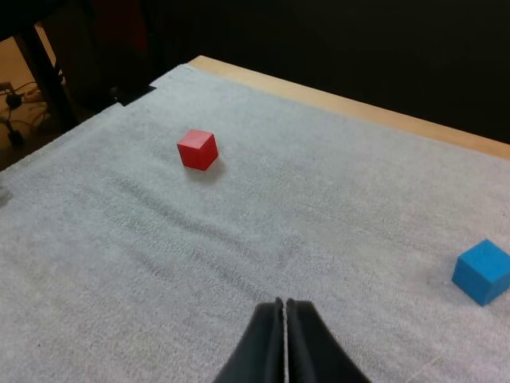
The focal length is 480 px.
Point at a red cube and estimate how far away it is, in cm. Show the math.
Pixel: (198, 149)
Edges: (176, 145), (218, 153)
Span in the image = √((218 − 176)² + (153 − 145)²) = 43 px
Real span ≈ 6.0 cm
Distance = focal length × real span ÷ span in the image = 480 × 6.0 ÷ 43 = 67.0 cm
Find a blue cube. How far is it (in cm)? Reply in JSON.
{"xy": [483, 272], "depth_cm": 45.8}
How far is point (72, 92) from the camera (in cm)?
242.2
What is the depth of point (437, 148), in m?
0.659
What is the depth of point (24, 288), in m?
0.562
